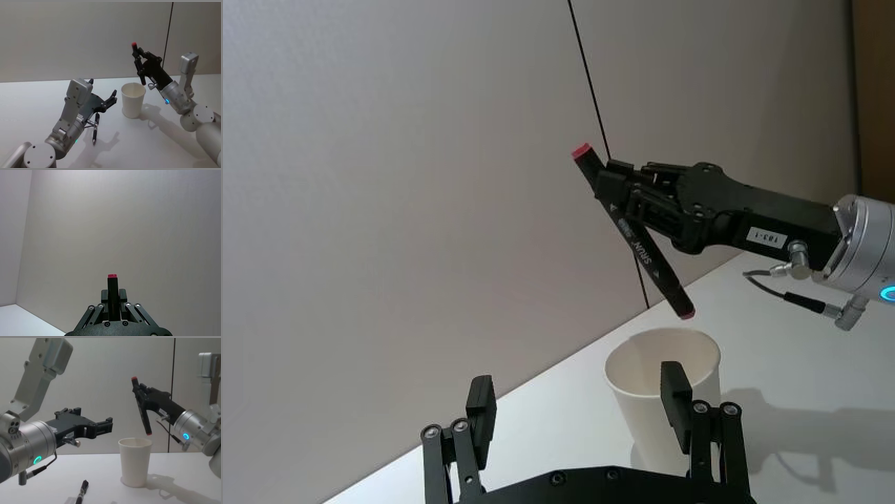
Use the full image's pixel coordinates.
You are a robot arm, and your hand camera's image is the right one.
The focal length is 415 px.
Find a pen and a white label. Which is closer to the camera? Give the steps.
Pen: at (653, 257), depth ~ 27.4 cm
White label: at (760, 238), depth ~ 24.5 cm
Comparison: 24.5 < 27.4
Answer: white label
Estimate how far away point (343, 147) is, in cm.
40.7
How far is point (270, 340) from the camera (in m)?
0.395
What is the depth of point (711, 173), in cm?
26.9
